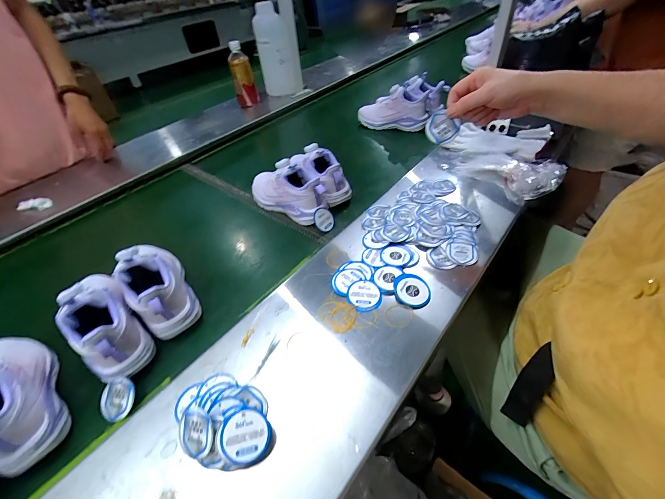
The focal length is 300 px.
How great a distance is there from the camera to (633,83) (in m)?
0.37

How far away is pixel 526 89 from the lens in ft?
1.29

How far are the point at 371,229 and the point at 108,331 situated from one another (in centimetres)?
40.5

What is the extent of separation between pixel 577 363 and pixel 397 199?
15.87 inches

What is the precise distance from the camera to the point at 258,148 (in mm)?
1059

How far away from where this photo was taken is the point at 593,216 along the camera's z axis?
136.0 cm

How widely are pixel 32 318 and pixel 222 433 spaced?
588mm

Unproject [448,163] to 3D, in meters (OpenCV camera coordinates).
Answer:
(0.257, -0.190, 0.665)

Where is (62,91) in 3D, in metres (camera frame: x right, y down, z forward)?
(-0.672, -0.394, 0.749)

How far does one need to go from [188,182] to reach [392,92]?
0.61 metres

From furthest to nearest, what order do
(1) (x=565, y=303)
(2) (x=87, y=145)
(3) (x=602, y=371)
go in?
(2) (x=87, y=145)
(1) (x=565, y=303)
(3) (x=602, y=371)

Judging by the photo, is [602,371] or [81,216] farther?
[81,216]

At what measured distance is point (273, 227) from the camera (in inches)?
25.37

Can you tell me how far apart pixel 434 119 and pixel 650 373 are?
382 millimetres

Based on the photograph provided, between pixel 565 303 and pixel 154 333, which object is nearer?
pixel 565 303

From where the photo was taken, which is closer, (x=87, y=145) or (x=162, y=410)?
(x=162, y=410)

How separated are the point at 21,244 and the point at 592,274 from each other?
96.9 cm

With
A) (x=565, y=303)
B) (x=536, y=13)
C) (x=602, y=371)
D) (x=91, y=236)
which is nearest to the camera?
(x=602, y=371)

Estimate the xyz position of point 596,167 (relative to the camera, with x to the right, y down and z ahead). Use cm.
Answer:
(93.2, -29.0, 106.1)

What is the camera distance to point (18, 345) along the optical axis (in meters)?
0.41

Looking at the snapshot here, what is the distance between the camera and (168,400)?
360 millimetres

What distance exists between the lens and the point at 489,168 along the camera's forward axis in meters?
0.62

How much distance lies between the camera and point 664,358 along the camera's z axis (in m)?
0.20
